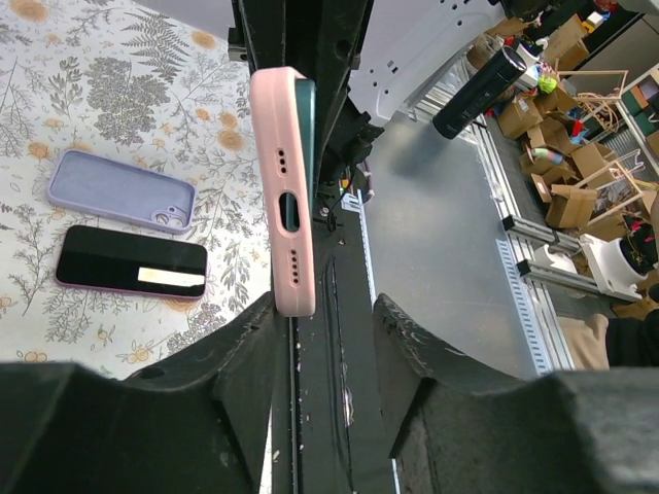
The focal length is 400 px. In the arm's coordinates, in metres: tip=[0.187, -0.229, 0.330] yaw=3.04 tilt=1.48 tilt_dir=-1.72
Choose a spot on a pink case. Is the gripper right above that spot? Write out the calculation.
Pink case: pixel (275, 122)
Going straight down, the gripper lands at: (171, 436)
Offset right in the image ≈ -0.042 m (measured parallel to the ground, though from here the point appears right of the landing spot)
Offset up in the image ≈ 0.019 m
Image right, in the arm's axes = (cos(yaw), sin(yaw)) = (cos(3.04), sin(3.04)) = (-0.995, 0.101)
Image up, in the arm's axes = (-sin(yaw), cos(yaw)) = (-0.101, -0.995)
Move = offset right * image right + offset up * image up = -0.042 * (-0.995, 0.101) + 0.019 * (-0.101, -0.995) = (0.040, -0.023) m
New position = tip + move = (0.187, -0.229) + (0.040, -0.023) = (0.227, -0.252) m
Length of the move = sqrt(0.040^2 + (-0.023)^2) = 0.046 m
Lined up (within 0.02 m)? 0.046 >= 0.02, so no
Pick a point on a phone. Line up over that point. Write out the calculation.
Phone: pixel (104, 259)
Going straight down, the gripper lands at: (171, 436)
Offset right in the image ≈ -0.106 m
Offset up in the image ≈ 0.161 m
Image right, in the arm's axes = (cos(yaw), sin(yaw)) = (cos(3.04), sin(3.04)) = (-0.995, 0.101)
Image up, in the arm's axes = (-sin(yaw), cos(yaw)) = (-0.101, -0.995)
Move = offset right * image right + offset up * image up = -0.106 * (-0.995, 0.101) + 0.161 * (-0.101, -0.995) = (0.089, -0.171) m
New position = tip + move = (0.187, -0.229) + (0.089, -0.171) = (0.276, -0.400) m
Length of the move = sqrt(0.089^2 + (-0.171)^2) = 0.193 m
Lined up before the move (within 0.02 m)? 0.193 >= 0.02, so no
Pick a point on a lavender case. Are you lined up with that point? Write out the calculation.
Lavender case: pixel (93, 184)
Going straight down, the gripper lands at: (171, 436)
Offset right in the image ≈ -0.145 m
Offset up in the image ≈ 0.252 m
Image right, in the arm's axes = (cos(yaw), sin(yaw)) = (cos(3.04), sin(3.04)) = (-0.995, 0.101)
Image up, in the arm's axes = (-sin(yaw), cos(yaw)) = (-0.101, -0.995)
Move = offset right * image right + offset up * image up = -0.145 * (-0.995, 0.101) + 0.252 * (-0.101, -0.995) = (0.119, -0.265) m
New position = tip + move = (0.187, -0.229) + (0.119, -0.265) = (0.306, -0.494) m
Length of the move = sqrt(0.119^2 + (-0.265)^2) = 0.290 m
Lined up (within 0.02 m)? 0.290 >= 0.02, so no
